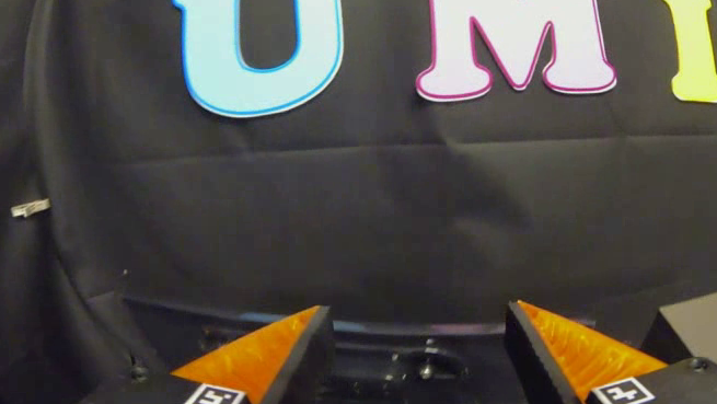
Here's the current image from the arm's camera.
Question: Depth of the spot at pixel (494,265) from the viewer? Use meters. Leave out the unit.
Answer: 0.562

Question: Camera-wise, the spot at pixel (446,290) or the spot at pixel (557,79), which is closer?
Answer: spot at pixel (557,79)

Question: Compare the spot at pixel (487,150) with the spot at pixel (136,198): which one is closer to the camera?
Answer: spot at pixel (487,150)

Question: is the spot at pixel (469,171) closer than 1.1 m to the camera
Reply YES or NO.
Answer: YES.

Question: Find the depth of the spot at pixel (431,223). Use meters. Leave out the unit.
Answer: 0.553

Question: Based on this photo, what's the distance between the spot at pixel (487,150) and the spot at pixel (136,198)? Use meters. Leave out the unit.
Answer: 0.652

